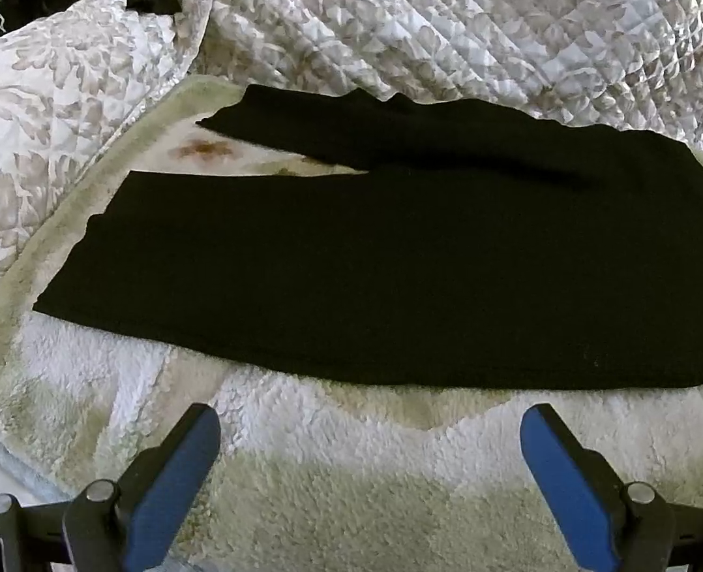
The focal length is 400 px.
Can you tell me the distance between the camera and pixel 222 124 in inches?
15.15

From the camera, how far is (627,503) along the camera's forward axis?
60mm

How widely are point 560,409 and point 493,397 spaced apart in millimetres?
36

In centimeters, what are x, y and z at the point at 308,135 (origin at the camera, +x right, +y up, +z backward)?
(-4.2, 14.4, -36.5)

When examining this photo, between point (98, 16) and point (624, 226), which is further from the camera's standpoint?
point (98, 16)

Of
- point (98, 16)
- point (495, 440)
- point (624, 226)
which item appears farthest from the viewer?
point (98, 16)

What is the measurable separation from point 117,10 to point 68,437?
17.78 inches

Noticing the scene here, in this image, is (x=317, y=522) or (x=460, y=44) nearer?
(x=317, y=522)

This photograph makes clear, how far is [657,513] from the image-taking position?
0.177 feet

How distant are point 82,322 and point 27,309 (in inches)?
2.36

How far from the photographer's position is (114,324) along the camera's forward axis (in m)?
0.20

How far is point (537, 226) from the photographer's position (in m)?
0.26

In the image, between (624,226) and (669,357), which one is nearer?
(669,357)

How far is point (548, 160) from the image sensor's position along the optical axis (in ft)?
1.03

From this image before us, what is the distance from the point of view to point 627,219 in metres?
0.27

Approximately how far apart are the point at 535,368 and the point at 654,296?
0.391ft

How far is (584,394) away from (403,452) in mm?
99

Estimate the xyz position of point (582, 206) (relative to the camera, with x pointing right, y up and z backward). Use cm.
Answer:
(18.4, 6.5, -28.0)

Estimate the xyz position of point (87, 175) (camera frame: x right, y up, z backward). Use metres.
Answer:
(-0.239, 0.100, -0.296)

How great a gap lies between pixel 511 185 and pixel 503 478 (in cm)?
22.8

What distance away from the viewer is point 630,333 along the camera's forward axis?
19.6 cm

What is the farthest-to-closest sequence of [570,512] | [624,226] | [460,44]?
[460,44] > [624,226] > [570,512]

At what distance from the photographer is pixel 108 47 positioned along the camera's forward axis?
0.32 metres
